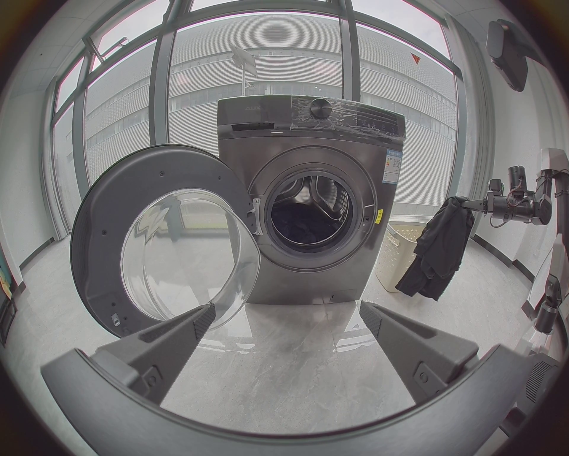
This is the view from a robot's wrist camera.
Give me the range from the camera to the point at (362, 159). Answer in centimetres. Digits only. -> 41.2
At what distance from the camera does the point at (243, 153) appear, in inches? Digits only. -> 16.1
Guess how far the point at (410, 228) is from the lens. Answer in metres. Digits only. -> 0.805
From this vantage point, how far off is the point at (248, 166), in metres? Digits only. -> 0.428
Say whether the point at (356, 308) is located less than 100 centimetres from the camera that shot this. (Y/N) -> Y.
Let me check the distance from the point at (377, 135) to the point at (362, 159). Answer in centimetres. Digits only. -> 8.8
